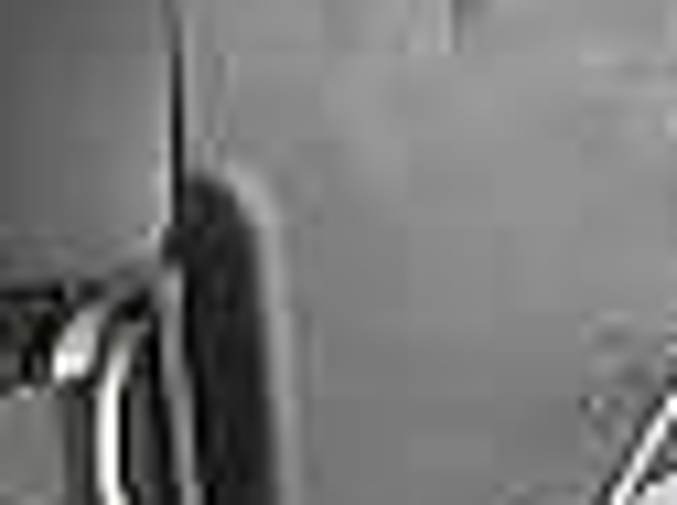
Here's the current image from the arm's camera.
Question: Hey, which is nearer the camera, the spot at (102, 166) or the spot at (499, 102)?
Answer: The spot at (499, 102).

Question: how far away is the spot at (317, 273) from the spot at (102, 166)
Answer: 0.135 m.

Question: What is the distance between the camera and the spot at (639, 338)?
Answer: 0.391 m.

Question: the camera and the spot at (317, 273) less than 0.2 m apart?
Answer: Nope.

Question: Compute the depth of the spot at (177, 295) in camera coordinates.
Answer: 0.380 m.

Question: Report the depth value at the spot at (306, 37).
Answer: 0.428 m.

Question: What's the camera depth reading for the spot at (392, 263)?
Answer: 0.409 m.

